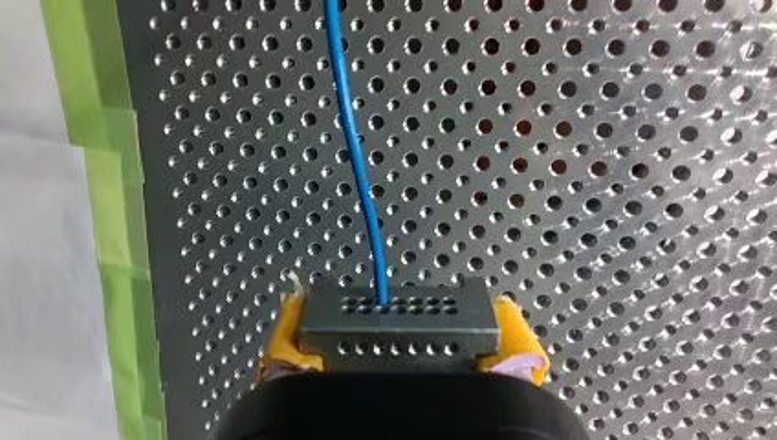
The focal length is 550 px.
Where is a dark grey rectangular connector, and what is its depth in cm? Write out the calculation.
Location: (427, 332)
Edges: (301, 325), (497, 325)
Size in the image = 497 − 301 = 196 px
Real size ≈ 4.0 cm
Depth = focal length × real size ÷ size in the image = 550 × 4.0 ÷ 196 = 11.2 cm
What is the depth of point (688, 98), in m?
0.272
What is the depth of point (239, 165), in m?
0.340
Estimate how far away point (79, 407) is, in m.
0.449
